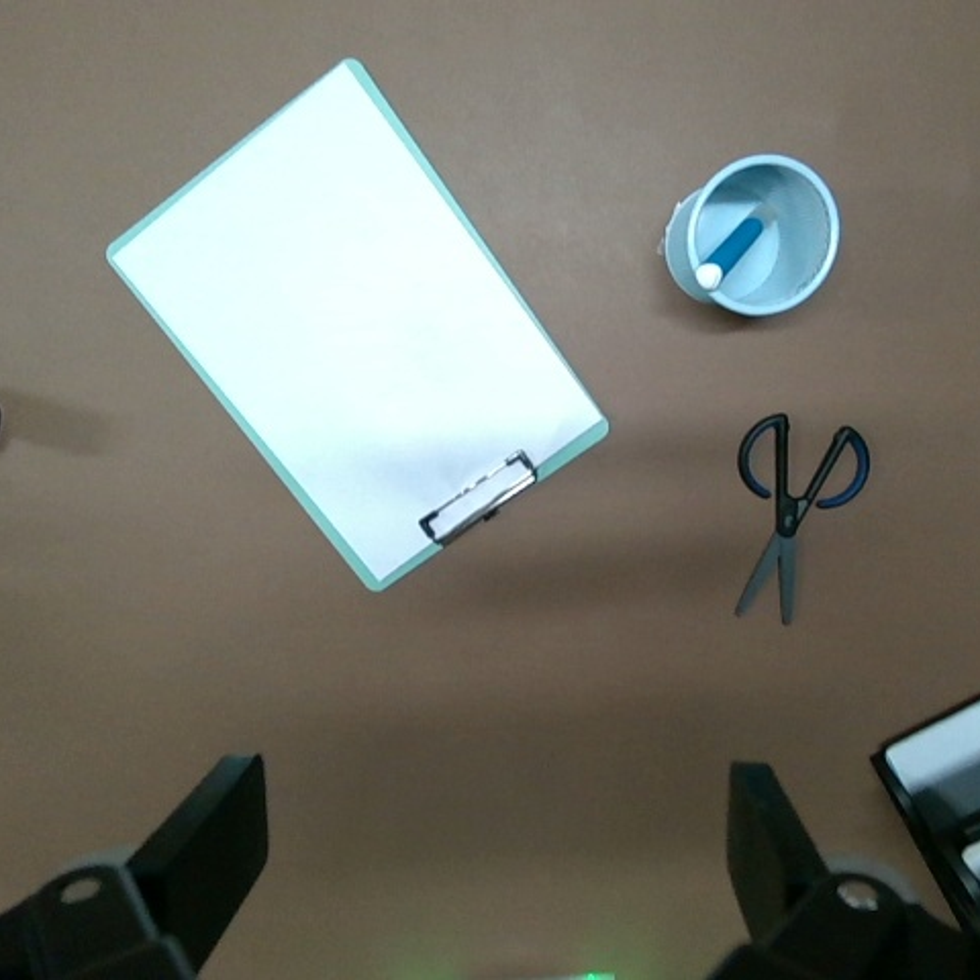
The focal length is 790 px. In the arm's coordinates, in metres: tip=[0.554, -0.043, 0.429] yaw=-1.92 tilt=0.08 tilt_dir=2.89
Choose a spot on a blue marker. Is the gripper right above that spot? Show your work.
Blue marker: pixel (736, 246)
Where the gripper would land: (530, 464)
Gap right in the image ≈ 0.134 m
Gap up in the image ≈ 0.146 m
Image right, in the arm's axes = (cos(yaw), sin(yaw)) = (cos(-1.92), sin(-1.92)) = (-0.342, -0.940)
Image up, in the arm's axes = (-sin(yaw), cos(yaw)) = (0.940, -0.342)
Move = gap right * image right + gap up * image up = 0.134 * (-0.342, -0.940) + 0.146 * (0.940, -0.342) = (0.091, -0.176) m
Goal = tip + move = (0.554, -0.043) + (0.091, -0.176) = (0.645, -0.219) m
Length of the move = sqrt(0.091^2 + (-0.176)^2) = 0.198 m
Lined up (within 0.02 m)? 0.198 >= 0.02, so no
